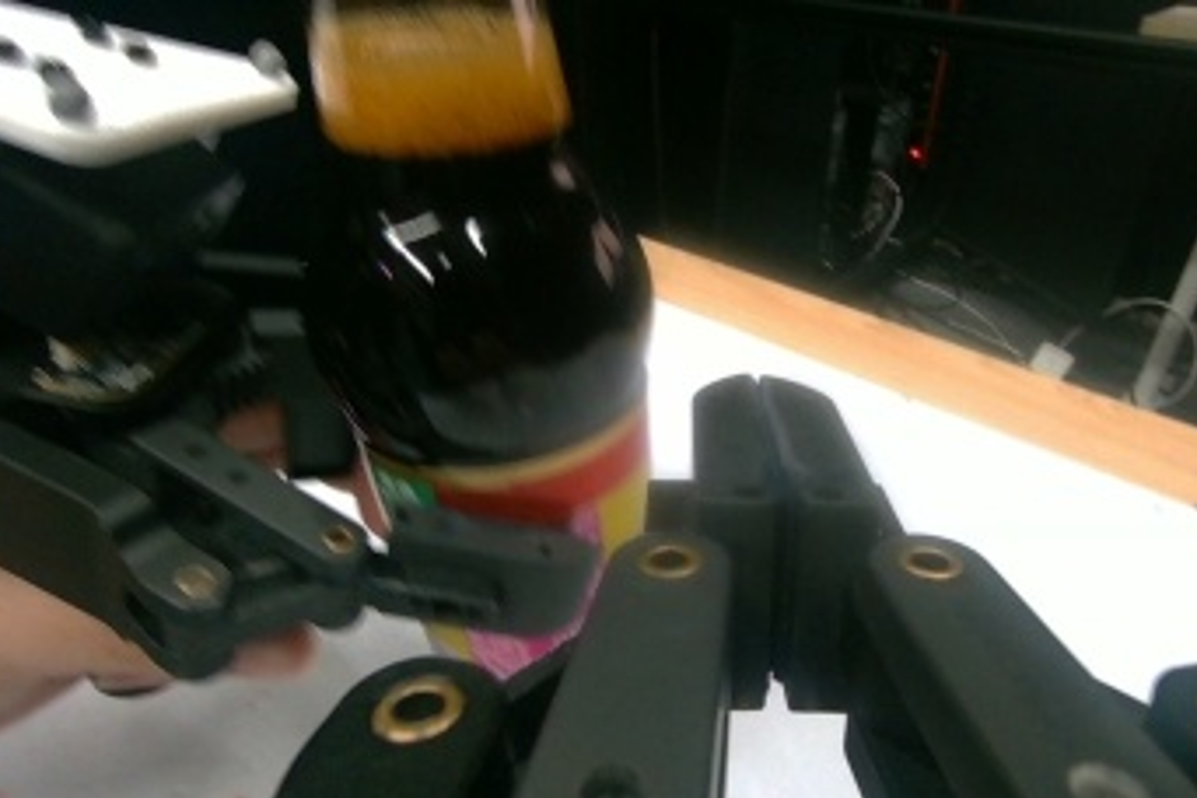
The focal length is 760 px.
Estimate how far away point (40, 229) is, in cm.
11.9
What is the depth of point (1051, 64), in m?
0.893
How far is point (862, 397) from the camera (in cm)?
38.8
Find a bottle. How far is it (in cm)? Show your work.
Position in the image: (474, 330)
Edge pixels: (310, 270), (649, 278)
Apparent span = √((649 − 310)² + (278 − 270)²) = 339 px
Actual span ≈ 5.9 cm
Distance = focal length × actual span / apparent span = 760 × 5.9 / 339 = 13.2 cm
